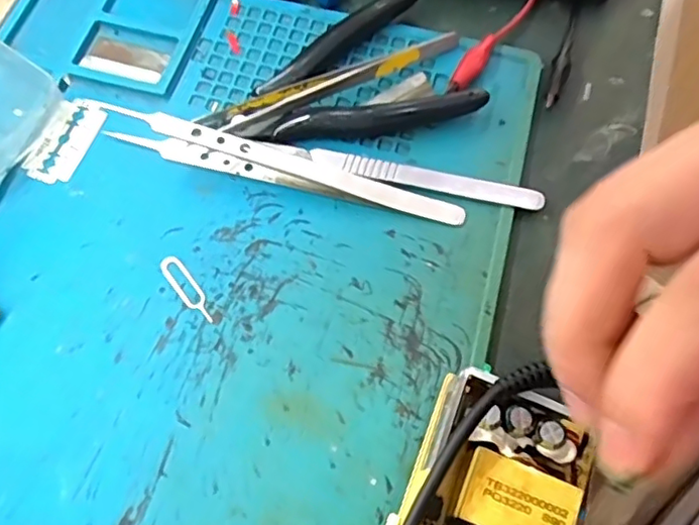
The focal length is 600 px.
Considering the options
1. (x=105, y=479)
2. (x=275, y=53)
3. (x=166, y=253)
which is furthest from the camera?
(x=275, y=53)

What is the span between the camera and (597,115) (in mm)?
268

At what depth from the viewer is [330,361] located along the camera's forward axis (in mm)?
226

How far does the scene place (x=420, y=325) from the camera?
23.1 centimetres

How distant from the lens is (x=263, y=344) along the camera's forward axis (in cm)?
22.9

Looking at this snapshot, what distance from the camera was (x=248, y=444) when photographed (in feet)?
0.704

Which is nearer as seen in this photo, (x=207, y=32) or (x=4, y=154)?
(x=4, y=154)

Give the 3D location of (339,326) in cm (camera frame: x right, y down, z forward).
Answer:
(-0.4, 2.5, 23.2)

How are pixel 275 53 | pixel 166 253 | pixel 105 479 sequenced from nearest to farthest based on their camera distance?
pixel 105 479 < pixel 166 253 < pixel 275 53

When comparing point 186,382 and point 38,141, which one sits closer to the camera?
point 186,382

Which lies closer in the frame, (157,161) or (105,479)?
(105,479)

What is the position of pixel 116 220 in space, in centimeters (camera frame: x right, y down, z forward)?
(-9.6, -1.7, 25.0)

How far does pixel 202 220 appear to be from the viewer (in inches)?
9.84

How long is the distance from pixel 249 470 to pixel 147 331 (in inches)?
2.59

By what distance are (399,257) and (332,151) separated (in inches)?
2.16

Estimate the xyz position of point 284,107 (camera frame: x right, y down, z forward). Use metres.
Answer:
(-0.028, -0.067, 0.261)

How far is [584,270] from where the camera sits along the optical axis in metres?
0.138

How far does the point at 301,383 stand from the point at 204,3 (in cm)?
19.0

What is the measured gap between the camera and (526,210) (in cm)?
24.7

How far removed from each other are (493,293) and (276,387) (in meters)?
0.090

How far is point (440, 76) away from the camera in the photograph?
277 mm

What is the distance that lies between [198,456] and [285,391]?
0.038 m

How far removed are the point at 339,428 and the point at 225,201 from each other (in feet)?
0.343
